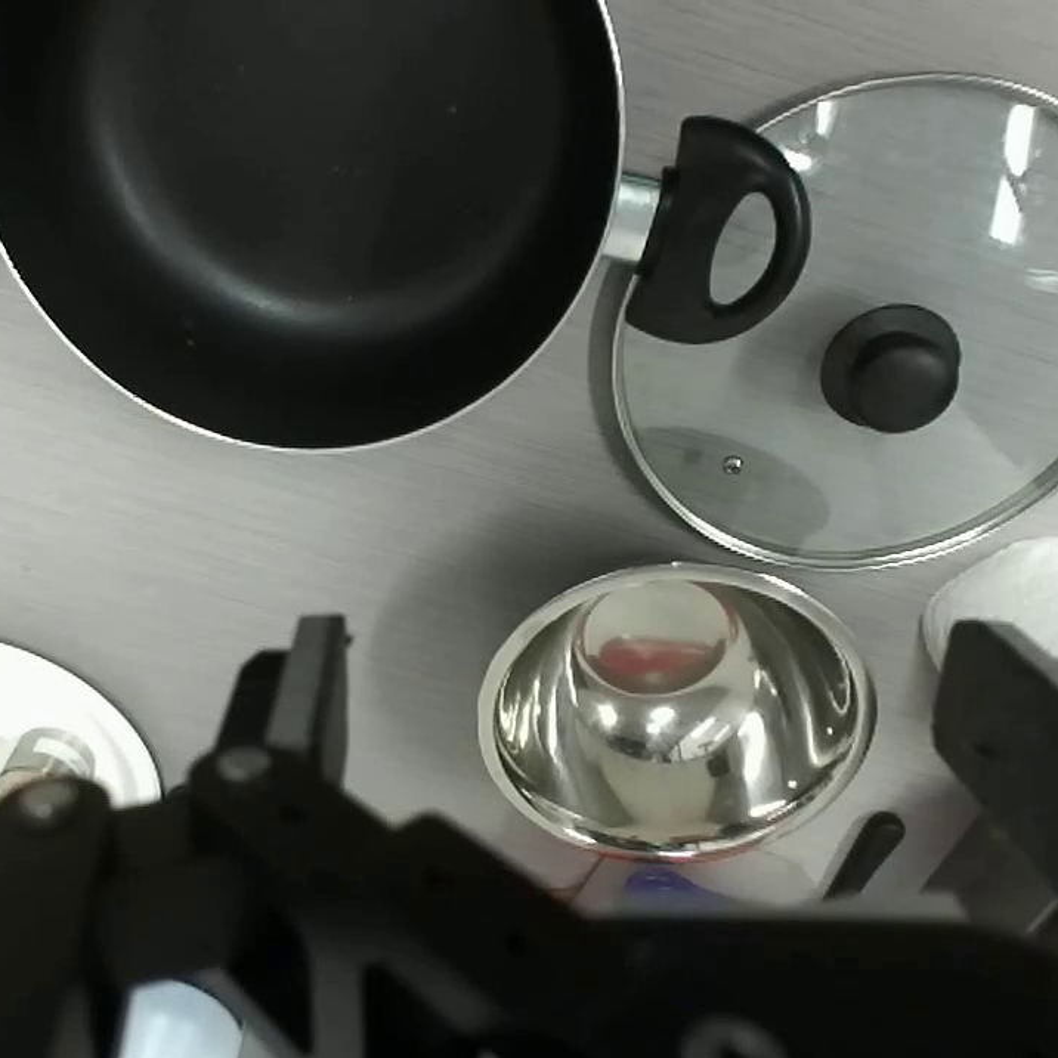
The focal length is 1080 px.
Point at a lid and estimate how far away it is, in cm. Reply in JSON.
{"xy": [1039, 401], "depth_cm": 52.6}
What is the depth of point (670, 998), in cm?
7.8
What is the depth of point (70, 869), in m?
0.099
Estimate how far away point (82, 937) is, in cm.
9.3
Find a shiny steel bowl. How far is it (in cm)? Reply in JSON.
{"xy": [671, 741], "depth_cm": 61.6}
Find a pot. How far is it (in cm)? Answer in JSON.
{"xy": [284, 222], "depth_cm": 51.1}
